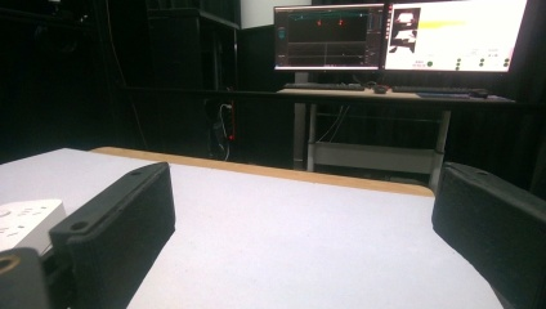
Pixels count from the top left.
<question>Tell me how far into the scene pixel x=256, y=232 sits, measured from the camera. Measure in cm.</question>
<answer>34.2 cm</answer>
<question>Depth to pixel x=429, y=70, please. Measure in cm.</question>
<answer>157.3 cm</answer>
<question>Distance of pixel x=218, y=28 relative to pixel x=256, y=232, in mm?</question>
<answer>1983 mm</answer>
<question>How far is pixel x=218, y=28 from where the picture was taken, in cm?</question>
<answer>201.4 cm</answer>
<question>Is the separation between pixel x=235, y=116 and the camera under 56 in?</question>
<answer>No</answer>
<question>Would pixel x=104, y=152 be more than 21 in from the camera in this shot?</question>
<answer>Yes</answer>
